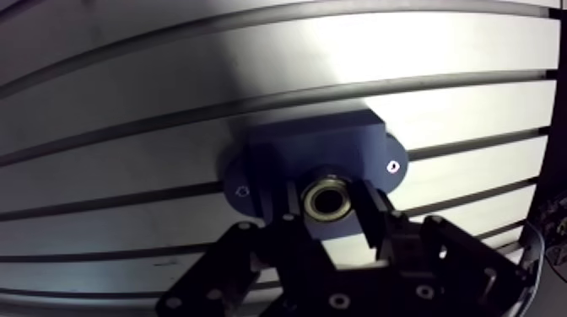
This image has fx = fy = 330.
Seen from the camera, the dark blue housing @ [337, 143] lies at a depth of 7 inches.
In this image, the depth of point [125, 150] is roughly 8 inches.
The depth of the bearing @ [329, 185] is 7 inches.
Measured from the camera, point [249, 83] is 7 inches away.
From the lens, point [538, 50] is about 7 inches away.
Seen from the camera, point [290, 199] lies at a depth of 6 inches.
